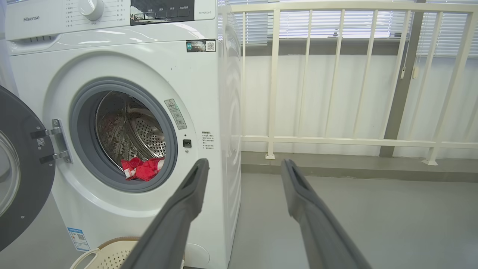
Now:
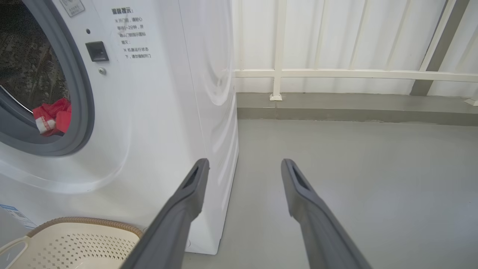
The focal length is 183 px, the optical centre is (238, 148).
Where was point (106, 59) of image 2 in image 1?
[190, 146]
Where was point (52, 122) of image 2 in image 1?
[133, 172]
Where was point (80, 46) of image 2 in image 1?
[179, 140]
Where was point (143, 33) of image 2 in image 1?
[212, 140]
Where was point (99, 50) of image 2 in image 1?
[187, 142]
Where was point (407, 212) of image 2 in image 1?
[369, 245]
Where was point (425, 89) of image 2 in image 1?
[390, 152]
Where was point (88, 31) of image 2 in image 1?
[185, 135]
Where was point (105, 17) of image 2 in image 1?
[198, 133]
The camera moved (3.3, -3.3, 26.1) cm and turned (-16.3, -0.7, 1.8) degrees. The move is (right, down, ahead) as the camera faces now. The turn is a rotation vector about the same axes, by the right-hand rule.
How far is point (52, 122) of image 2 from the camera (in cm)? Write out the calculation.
In image 1: (133, 172)
Lens distortion: too large to triangulate
Depth ≈ 35.8 cm
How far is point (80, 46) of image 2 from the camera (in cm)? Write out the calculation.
In image 1: (179, 140)
Lens distortion: too large to triangulate
Depth ≈ 21.4 cm
